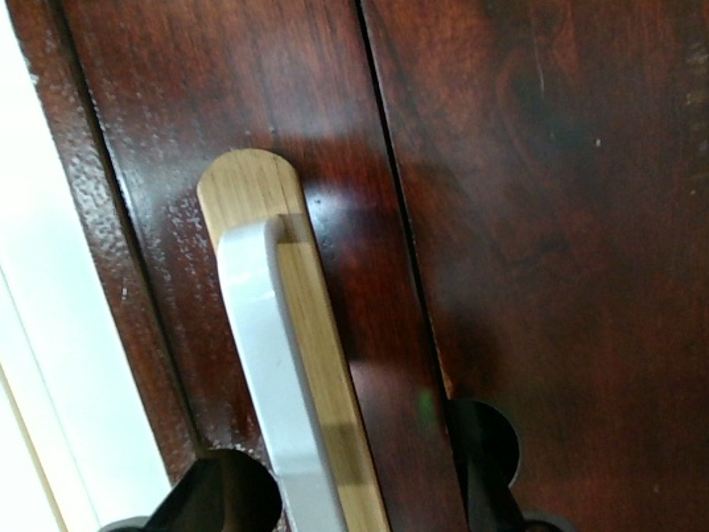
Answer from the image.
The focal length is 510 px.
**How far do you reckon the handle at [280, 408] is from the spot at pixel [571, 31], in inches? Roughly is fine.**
5 inches

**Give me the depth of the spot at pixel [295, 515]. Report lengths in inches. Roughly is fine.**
5 inches

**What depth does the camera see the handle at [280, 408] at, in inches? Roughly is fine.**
5 inches

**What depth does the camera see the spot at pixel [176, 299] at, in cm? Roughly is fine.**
16 centimetres

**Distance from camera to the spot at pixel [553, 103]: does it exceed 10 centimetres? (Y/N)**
Y

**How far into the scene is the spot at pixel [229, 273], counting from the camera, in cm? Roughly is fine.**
13 centimetres

